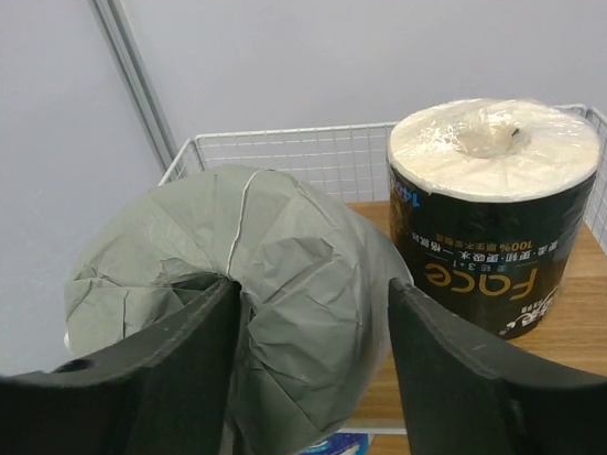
proximity winner the spot at pixel <275, 257> vs the spot at pixel <448, 181>:
the spot at pixel <275, 257>
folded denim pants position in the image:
not found
grey roll (x, y):
<290, 251>
the spot at pixel <563, 175> camera distance:
0.187 metres
pixel of the black roll:
<492, 227>
